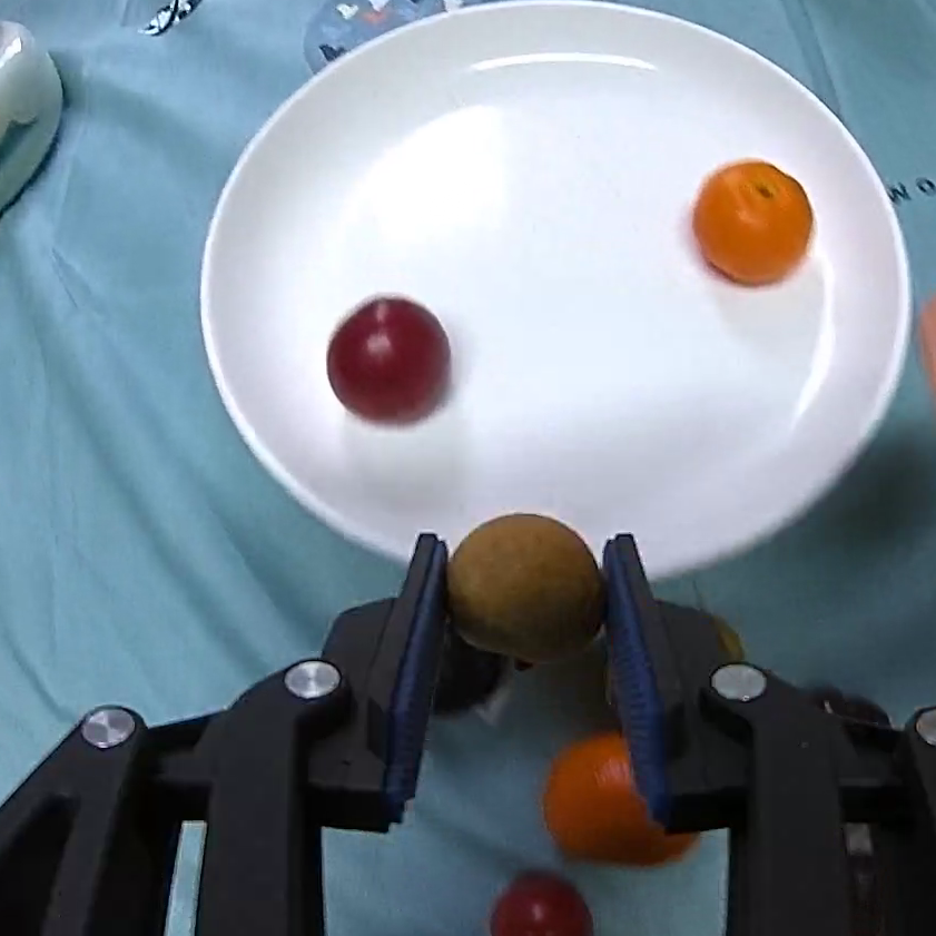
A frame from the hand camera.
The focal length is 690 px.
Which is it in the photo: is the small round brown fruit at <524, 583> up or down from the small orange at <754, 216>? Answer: down
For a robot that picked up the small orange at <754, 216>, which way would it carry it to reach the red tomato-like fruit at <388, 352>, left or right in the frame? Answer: left
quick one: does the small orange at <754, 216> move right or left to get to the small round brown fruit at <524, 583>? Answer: left
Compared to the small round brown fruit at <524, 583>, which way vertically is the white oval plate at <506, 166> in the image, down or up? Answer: up
